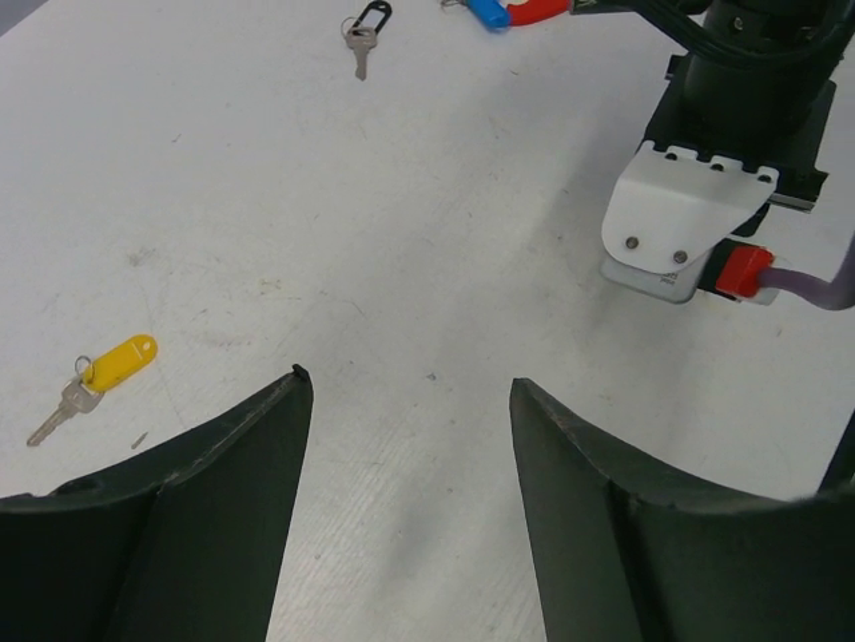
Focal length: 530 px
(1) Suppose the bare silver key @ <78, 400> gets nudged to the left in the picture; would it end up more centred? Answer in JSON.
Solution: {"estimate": "no"}
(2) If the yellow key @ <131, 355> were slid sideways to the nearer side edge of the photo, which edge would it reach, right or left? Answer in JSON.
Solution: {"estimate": "left"}
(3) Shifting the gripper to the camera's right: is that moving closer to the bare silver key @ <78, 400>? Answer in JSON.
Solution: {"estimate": "no"}
